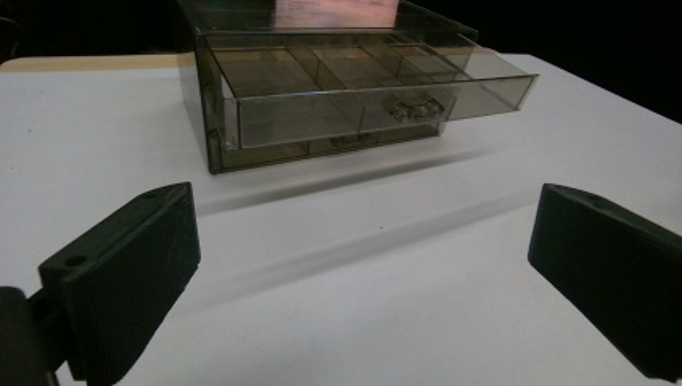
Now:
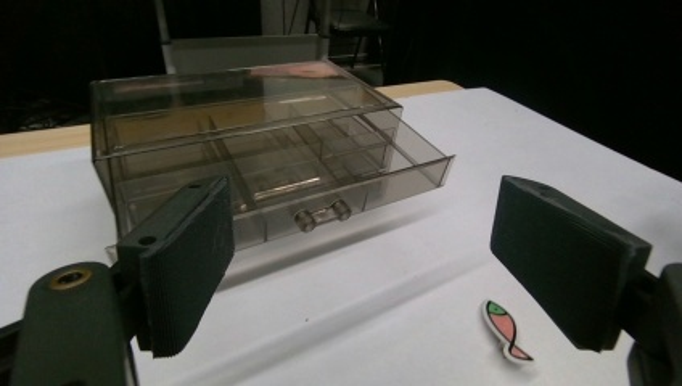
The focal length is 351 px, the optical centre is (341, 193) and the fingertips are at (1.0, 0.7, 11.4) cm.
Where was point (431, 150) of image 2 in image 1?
[510, 68]
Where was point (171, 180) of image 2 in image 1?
[263, 72]
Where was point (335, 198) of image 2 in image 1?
[427, 97]
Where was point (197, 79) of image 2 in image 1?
out of view
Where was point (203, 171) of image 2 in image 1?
[288, 68]
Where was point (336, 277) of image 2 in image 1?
[405, 195]
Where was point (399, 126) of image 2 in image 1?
[474, 50]
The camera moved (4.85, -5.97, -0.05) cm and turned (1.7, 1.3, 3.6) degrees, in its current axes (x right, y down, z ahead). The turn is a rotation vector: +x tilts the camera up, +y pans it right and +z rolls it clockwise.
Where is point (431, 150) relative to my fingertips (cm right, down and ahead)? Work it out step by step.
In image 1: (510, 68)
Lens distortion: small
Corrected for the turn = (510, 68) rotated by (-1.7, -1.3, -3.6) degrees = (491, 71)
Shift in y = 71 - 150 = -79 px
Pixels from centre = 71 - 193 = -122 px
Depth = (focal length * move down - pixels from centre * move ahead) / shift = (351 * (-5.97) - (-122) * (-0.05)) / (-79) = (-2095.47 - 6.1) / (-79) = -2101.57 / (-79) = 26.6 cm
Right of the camera = (x - centre x) * depth / focal length = (431 - 341) * 26.6 / 351 = 6.8 cm
Down from the camera = (y - centre y) * depth / focal length = (150 - 193) * 26.6 / 351 = -3.3 cm
Offset = (right, down, depth) - fingertips = (6.8, -3.3, 26.6) - (1.0, 0.7, 11.4) = (5.8, -4.0, 15.2) cm
Between the fingers? no
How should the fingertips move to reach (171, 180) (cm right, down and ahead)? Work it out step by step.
In image 1: (263, 72)
Lens distortion: small
Corrected for the turn = (263, 72) rotated by (-1.7, -1.3, -3.6) degrees = (248, 88)
Shift in y = 88 - 180 = -92 px
Pixels from centre = 88 - 193 = -105 px
Depth = (focal length * move down - pixels from centre * move ahead) / shift = (351 * (-5.97) - (-105) * (-0.05)) / (-92) = (-2095.47 - 5.25) / (-92) = -2100.72 / (-92) = 22.8 cm
Right of the camera = (x - centre x) * depth / focal length = (171 - 341) * 22.8 / 351 = -11.0 cm
Down from the camera = (y - centre y) * depth / focal length = (180 - 193) * 22.8 / 351 = -0.8 cm
Offset = (right, down, depth) - fingertips = (-11.0, -0.8, 22.8) - (1.0, 0.7, 11.4) = (-12.0, -1.5, 11.4) cm
Between the fingers? no
